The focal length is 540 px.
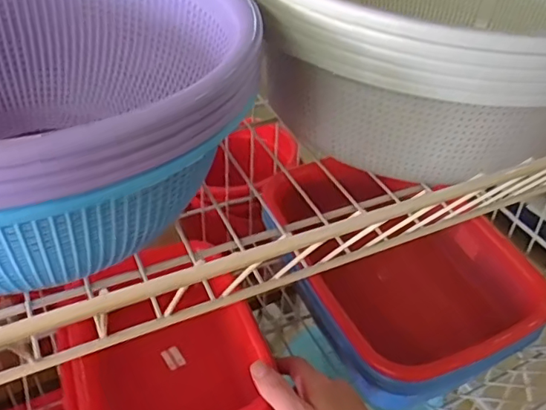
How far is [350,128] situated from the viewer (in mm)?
372

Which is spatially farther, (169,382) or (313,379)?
(169,382)

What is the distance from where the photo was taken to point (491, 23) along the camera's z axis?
0.529m

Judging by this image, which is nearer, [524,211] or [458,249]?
[524,211]

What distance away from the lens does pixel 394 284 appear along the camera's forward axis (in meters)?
0.682

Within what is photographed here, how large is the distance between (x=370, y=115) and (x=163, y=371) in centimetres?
32.5

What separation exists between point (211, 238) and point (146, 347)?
24.9 cm

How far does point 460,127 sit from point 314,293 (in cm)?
28.4

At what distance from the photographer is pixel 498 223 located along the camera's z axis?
0.657 metres

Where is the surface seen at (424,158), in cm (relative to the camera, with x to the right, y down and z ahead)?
(10.5, -3.2, 36.8)

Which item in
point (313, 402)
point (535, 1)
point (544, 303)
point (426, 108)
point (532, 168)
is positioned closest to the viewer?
point (532, 168)

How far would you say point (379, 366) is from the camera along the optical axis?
512mm

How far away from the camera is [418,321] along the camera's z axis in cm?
66.6

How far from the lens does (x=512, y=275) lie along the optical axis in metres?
0.617

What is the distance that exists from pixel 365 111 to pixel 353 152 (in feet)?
0.131

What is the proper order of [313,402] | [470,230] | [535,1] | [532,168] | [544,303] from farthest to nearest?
1. [470,230]
2. [544,303]
3. [535,1]
4. [313,402]
5. [532,168]

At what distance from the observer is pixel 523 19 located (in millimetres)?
510

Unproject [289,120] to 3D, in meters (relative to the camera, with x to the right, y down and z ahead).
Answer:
(0.013, -0.066, 0.423)

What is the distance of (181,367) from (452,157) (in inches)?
12.88

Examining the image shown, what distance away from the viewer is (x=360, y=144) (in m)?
0.377

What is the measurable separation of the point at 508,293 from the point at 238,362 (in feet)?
1.078

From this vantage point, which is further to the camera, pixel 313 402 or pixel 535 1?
pixel 535 1

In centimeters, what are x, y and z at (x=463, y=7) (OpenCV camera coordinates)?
(20.0, -20.7, 54.8)
